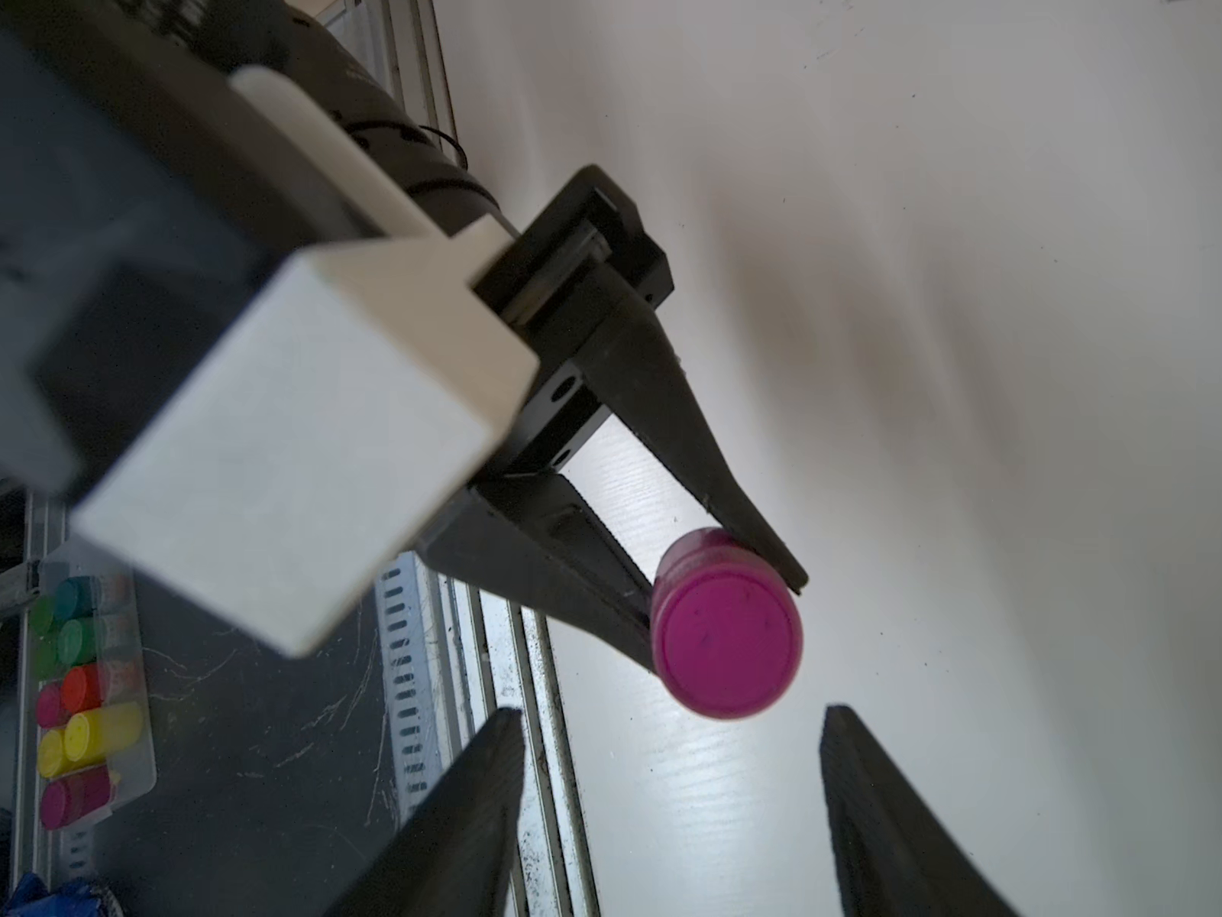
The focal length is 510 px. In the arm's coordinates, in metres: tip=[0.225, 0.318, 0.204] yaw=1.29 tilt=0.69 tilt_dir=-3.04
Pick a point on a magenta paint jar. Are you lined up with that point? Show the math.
Magenta paint jar: at (686, 553)
Where the gripper would land if lowered straight down: (693, 711)
Offset right in the image ~ -0.004 m
Offset up in the image ~ 0.032 m
Image right, in the arm's axes = (cos(yaw), sin(yaw)) = (cos(1.29), sin(1.29)) = (0.277, 0.961)
Image up, in the arm's axes = (-sin(yaw), cos(yaw)) = (-0.961, 0.277)
Move = offset right * image right + offset up * image up = -0.004 * (0.277, 0.961) + 0.032 * (-0.961, 0.277) = (-0.032, 0.005) m
Goal = tip + move = (0.225, 0.318) + (-0.032, 0.005) = (0.193, 0.323) m
Length of the move = sqrt((-0.032)**2 + 0.005**2) = 0.032 m
Lined up (within 0.02 m)? 0.032 >= 0.02, so no
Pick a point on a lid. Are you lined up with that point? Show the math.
Lid: at (728, 647)
Where the gripper would land if lowered straight down: (693, 711)
Offset right in the image ~ 0.008 m
Offset up in the image ~ 0.013 m
Image right, in the arm's axes = (cos(yaw), sin(yaw)) = (cos(1.29), sin(1.29)) = (0.277, 0.961)
Image up, in the arm's axes = (-sin(yaw), cos(yaw)) = (-0.961, 0.277)
Move = offset right * image right + offset up * image up = 0.008 * (0.277, 0.961) + 0.013 * (-0.961, 0.277) = (-0.010, 0.011) m
Goal = tip + move = (0.225, 0.318) + (-0.010, 0.011) = (0.215, 0.329) m
Length of the move = sqrt((-0.010)**2 + 0.011**2) = 0.015 m
Lined up (within 0.02 m)? 0.015 < 0.02, so yes
